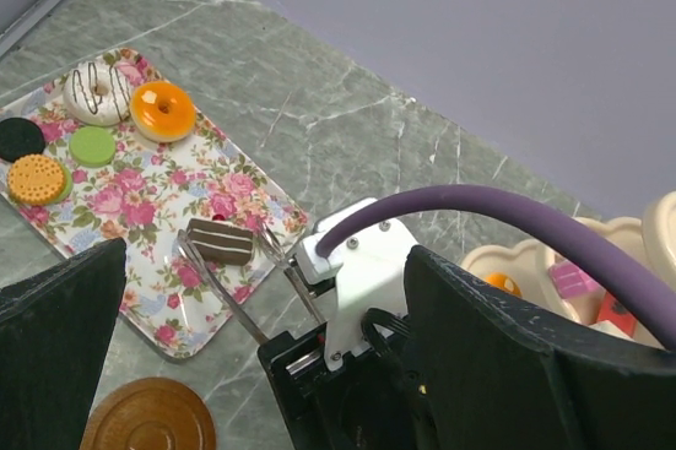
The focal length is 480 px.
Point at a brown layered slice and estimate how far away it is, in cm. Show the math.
Pixel: (226, 243)
Opposite edges: (189, 237), (252, 247)
Size in pixels = sqrt((252 - 189)^2 + (247 - 237)^2) = 64 px
Real size ≈ 6.4 cm
Depth = focal length * real size / size in pixels = 480 * 6.4 / 64 = 48.0 cm
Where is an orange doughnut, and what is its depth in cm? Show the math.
Pixel: (163, 110)
Opposite edges: (130, 111), (195, 111)
Size in pixels = 195 - 130 = 65 px
Real size ≈ 6.8 cm
Depth = focal length * real size / size in pixels = 480 * 6.8 / 65 = 50.2 cm
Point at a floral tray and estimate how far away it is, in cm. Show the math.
Pixel: (139, 199)
Opposite edges: (66, 256), (204, 115)
Size in pixels = sqrt((204 - 66)^2 + (256 - 115)^2) = 197 px
Real size ≈ 21.3 cm
Depth = focal length * real size / size in pixels = 480 * 21.3 / 197 = 51.9 cm
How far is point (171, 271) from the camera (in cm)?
46.6
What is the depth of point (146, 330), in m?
0.424
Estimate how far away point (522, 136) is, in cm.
71.9
